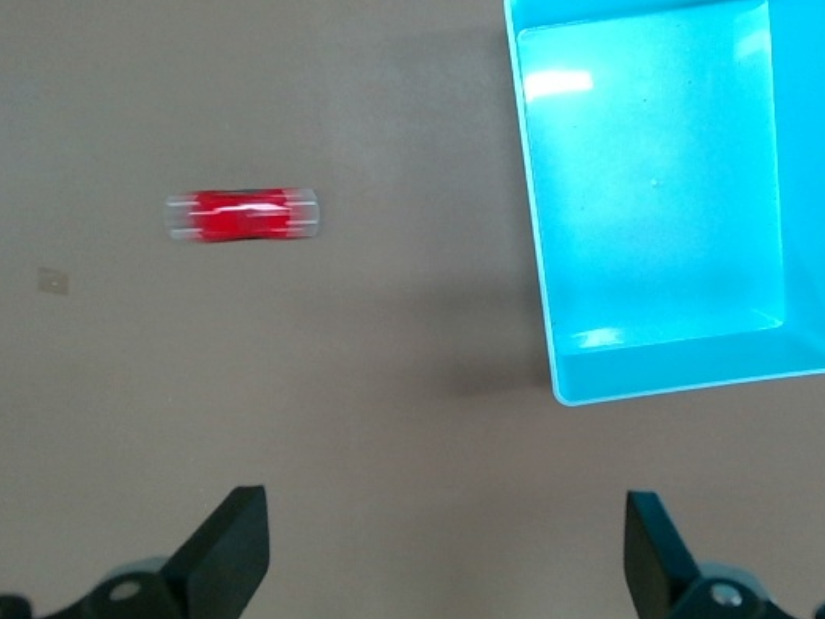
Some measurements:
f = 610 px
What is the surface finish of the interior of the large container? Smooth and glossy
How much is the width of the object located at column 241, row 214 in cm? 4.4
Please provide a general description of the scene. A bright blue, empty rectangular container stands at the upper right of a plain greyish-brown surface. A red cylindrical item with clear ends lies to its left, and a small brownish square mark is visible near the left edge. Two dark gripper fingers extend into view from the bottom corners.
What depth would a depth sensor at the camera report for the object located at column 241, row 214 in cm? 55.3
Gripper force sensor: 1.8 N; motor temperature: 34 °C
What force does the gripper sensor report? 1.8 N
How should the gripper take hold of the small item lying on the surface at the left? Close the jaws gently across its narrow width, near the middle, to avoid crushing it or letting it roll.
